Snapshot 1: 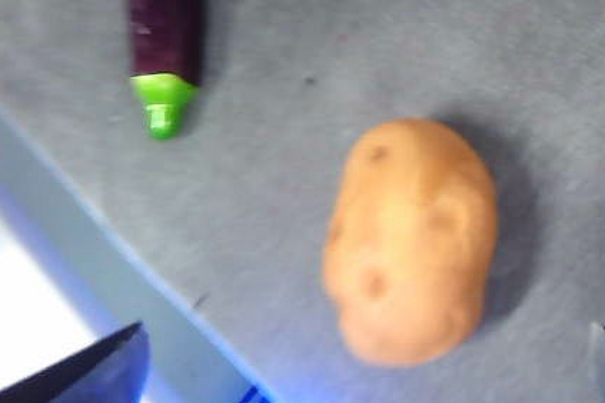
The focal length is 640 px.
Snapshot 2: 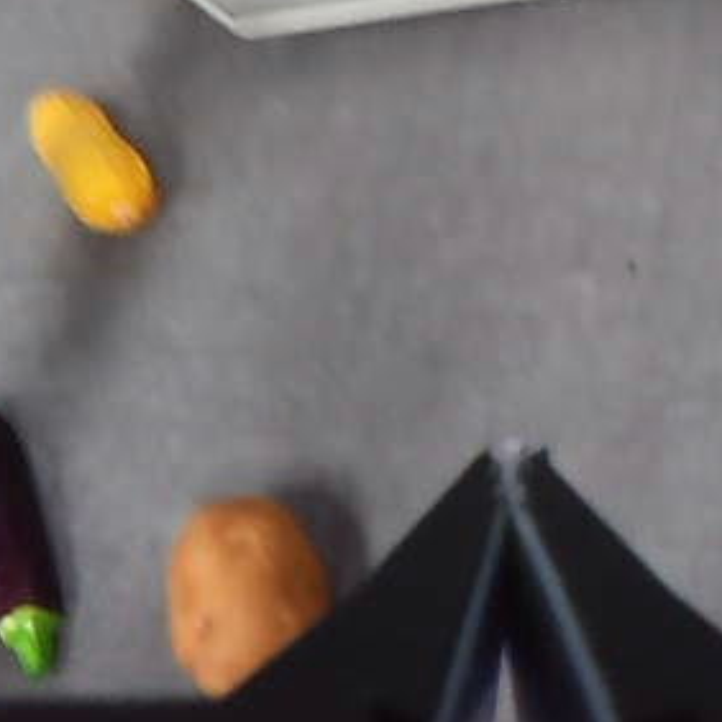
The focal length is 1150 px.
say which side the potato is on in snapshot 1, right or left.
right
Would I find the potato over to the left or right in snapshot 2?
left
